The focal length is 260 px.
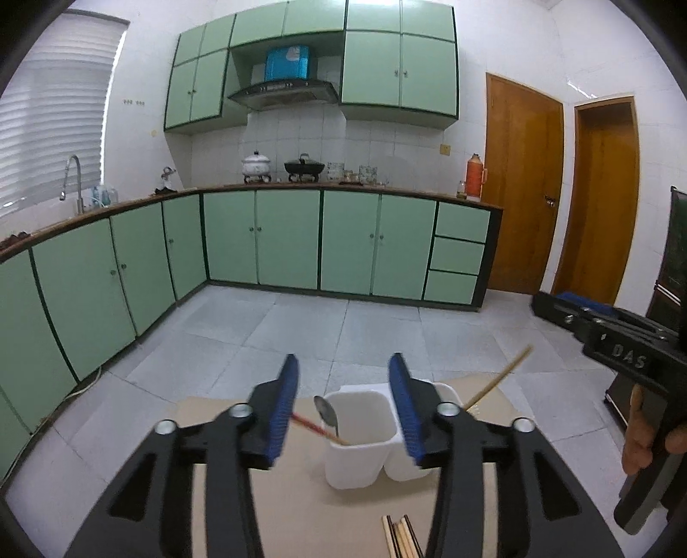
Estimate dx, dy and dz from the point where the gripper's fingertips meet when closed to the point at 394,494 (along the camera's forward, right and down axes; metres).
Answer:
(0.119, 0.064, 0.215)

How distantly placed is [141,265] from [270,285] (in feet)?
3.170

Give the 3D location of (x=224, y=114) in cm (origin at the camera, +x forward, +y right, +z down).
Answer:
(152.5, -90.2, -135.2)

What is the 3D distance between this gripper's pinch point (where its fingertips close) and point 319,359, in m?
1.183

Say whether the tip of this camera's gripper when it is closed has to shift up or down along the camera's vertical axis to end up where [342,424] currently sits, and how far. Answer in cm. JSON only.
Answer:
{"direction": "down", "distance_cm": 11.1}

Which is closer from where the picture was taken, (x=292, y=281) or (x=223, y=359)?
(x=223, y=359)

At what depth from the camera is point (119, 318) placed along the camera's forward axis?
1016 millimetres

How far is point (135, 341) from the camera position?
3.909 feet

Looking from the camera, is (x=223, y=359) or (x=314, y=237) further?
(x=314, y=237)

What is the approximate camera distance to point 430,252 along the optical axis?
1649mm

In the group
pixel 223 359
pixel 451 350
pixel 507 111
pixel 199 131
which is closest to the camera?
pixel 223 359

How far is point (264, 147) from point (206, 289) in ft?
4.274

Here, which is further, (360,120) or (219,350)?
(360,120)

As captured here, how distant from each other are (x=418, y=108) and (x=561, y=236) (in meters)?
1.779

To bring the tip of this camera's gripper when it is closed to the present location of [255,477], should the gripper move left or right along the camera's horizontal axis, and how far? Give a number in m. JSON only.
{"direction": "left", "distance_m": 0.109}

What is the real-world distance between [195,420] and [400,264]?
5.130 feet

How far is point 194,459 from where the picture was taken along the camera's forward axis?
0.217 ft

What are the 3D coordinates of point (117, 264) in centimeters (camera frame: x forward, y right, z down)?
(98.2, -115.5, -14.2)

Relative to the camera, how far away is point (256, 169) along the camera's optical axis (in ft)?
5.738

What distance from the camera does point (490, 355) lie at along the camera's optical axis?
1.312 meters

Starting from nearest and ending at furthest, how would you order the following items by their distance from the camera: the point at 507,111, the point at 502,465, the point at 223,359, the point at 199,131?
the point at 502,465
the point at 223,359
the point at 507,111
the point at 199,131

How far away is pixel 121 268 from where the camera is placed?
3.309 ft

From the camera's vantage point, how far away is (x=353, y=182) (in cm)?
166.2

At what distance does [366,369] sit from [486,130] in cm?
208.6

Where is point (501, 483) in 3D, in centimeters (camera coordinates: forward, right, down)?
(5.9, 5.4, 6.5)

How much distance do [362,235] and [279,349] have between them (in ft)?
2.863

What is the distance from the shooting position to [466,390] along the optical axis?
1.380 ft
